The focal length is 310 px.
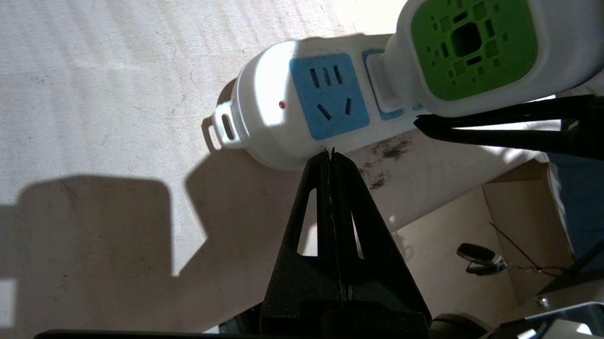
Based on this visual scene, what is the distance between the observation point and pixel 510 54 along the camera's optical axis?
93 mm

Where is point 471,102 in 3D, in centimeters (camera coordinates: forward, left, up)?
(10.9, -6.0, 2.6)

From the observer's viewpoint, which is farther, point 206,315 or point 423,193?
point 423,193

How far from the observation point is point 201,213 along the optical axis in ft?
0.44

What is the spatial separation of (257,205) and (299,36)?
0.316 feet

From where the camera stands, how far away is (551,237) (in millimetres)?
1082

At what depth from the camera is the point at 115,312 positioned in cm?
11.6

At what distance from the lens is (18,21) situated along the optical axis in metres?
0.11

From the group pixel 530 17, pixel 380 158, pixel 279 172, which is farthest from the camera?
pixel 380 158

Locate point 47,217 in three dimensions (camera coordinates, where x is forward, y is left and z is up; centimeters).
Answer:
(10.8, 9.0, -1.5)

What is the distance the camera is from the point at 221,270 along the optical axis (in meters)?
0.14

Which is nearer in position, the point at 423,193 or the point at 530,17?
the point at 530,17

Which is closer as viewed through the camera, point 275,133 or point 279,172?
point 275,133

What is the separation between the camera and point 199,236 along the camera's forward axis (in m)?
0.13

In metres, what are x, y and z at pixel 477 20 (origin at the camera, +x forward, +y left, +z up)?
(0.097, -0.056, 0.049)

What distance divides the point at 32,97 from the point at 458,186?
9.85 inches

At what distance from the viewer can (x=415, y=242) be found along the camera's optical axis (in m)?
1.25

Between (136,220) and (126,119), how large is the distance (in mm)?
41

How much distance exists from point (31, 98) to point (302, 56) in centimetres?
9.9

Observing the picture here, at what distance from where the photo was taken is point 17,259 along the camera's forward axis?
0.338 feet

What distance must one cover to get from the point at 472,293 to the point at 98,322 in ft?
4.91

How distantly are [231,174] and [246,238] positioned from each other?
31mm

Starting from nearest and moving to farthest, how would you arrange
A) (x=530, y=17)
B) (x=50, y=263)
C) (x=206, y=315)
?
(x=530, y=17) < (x=50, y=263) < (x=206, y=315)
